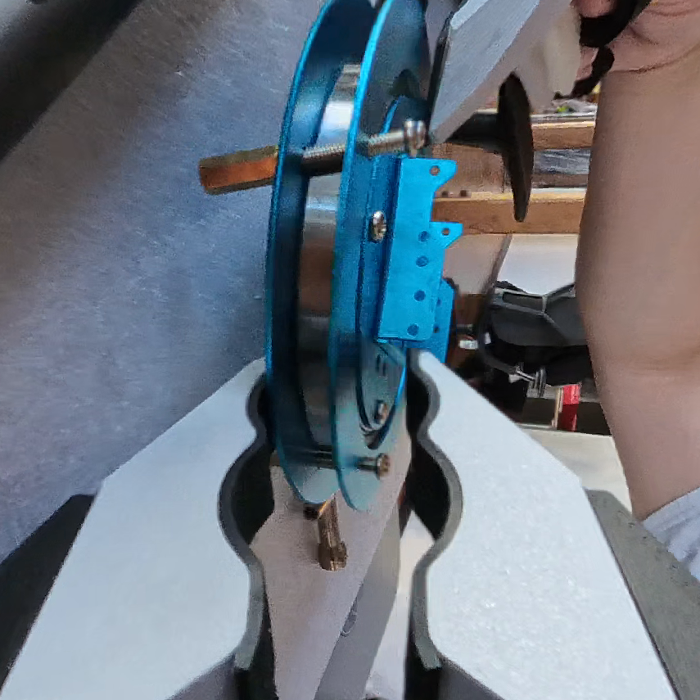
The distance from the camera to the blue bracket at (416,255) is 124 mm.
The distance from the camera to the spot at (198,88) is 141 mm.
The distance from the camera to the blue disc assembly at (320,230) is 112 mm.
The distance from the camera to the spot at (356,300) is 117 mm.
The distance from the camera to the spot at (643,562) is 80 mm.
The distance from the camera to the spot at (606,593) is 76 mm.
